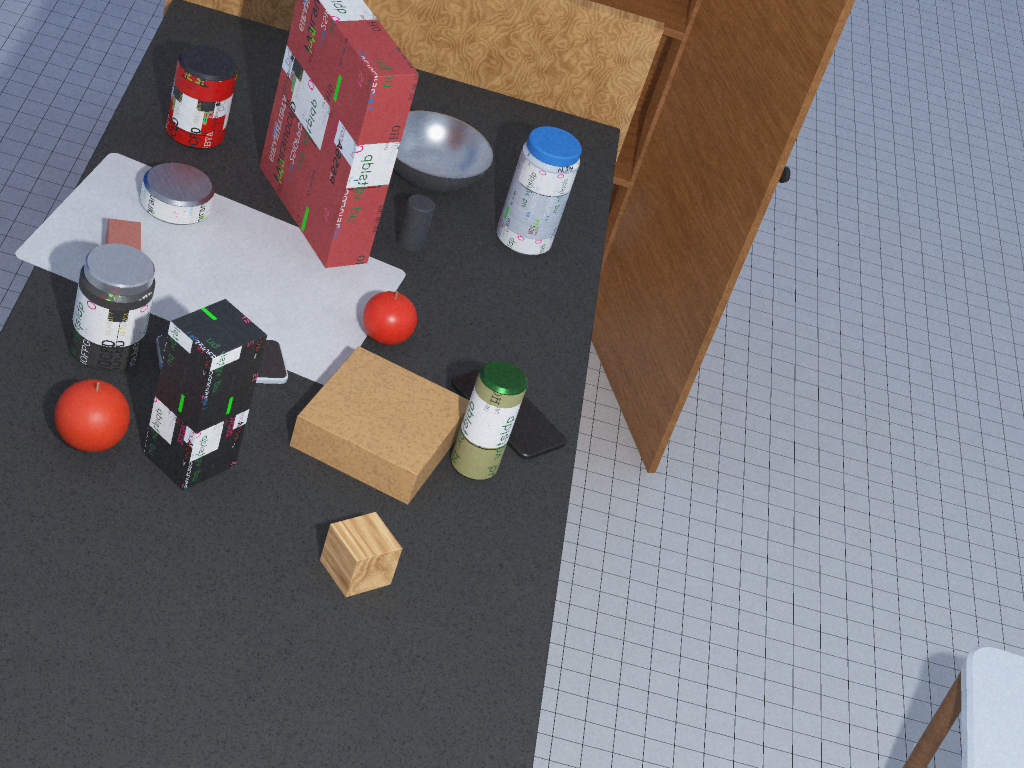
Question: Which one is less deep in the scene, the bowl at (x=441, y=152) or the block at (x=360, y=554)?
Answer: the block

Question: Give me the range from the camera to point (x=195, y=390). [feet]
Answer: 6.6 ft

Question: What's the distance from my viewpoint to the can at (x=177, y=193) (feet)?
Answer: 7.9 ft

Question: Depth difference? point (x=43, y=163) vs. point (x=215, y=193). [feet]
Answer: 4.1 ft

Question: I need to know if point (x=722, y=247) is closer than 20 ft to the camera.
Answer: yes

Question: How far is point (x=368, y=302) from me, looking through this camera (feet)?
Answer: 7.7 ft

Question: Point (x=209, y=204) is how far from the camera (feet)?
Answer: 8.0 ft

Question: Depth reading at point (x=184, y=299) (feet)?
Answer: 7.6 ft

